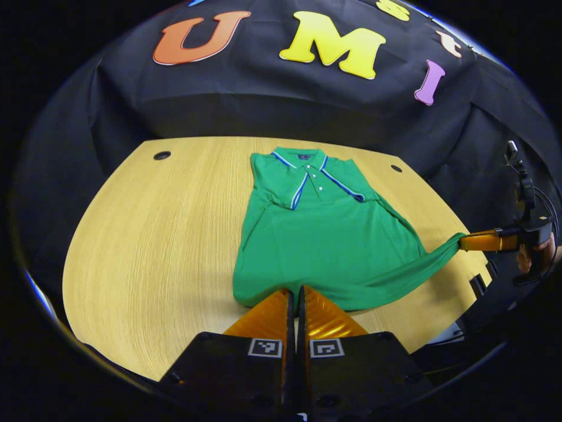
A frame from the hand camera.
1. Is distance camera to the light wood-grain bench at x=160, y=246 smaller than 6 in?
No.
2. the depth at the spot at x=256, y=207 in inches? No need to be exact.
13 in.
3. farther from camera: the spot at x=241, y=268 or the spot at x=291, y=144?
The spot at x=291, y=144.
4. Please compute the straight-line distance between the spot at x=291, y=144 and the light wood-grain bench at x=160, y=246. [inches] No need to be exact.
21 in.
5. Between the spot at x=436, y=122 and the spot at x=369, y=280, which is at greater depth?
The spot at x=436, y=122.
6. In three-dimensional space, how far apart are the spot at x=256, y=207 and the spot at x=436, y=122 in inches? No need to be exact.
36 in.
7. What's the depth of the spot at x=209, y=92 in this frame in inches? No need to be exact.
17 in.
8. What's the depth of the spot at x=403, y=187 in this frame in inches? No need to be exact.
19 in.
